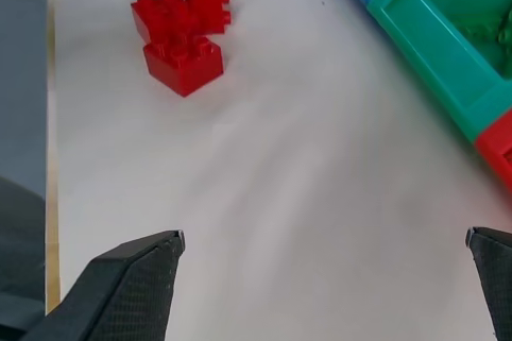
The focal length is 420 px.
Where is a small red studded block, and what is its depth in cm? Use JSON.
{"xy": [183, 63], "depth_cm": 22.5}
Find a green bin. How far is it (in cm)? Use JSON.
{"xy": [468, 66], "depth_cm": 21.2}
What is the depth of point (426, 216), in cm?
20.6
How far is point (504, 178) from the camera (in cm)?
19.9
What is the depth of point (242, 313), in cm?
17.1
